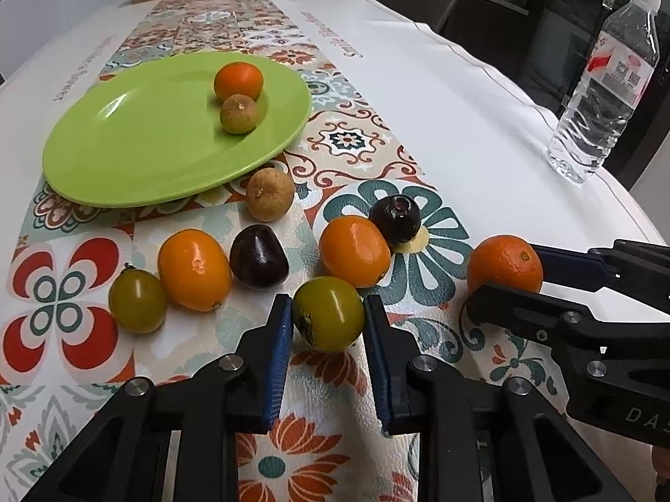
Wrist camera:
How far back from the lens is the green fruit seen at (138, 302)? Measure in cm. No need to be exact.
11 cm
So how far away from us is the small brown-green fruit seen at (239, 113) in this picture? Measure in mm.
195 mm
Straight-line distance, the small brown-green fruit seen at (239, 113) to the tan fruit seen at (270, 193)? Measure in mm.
75 mm
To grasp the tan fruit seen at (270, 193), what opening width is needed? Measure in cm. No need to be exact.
3 cm
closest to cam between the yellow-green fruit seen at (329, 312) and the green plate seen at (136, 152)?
the yellow-green fruit
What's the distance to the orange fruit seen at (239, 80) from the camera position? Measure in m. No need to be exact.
0.22 m
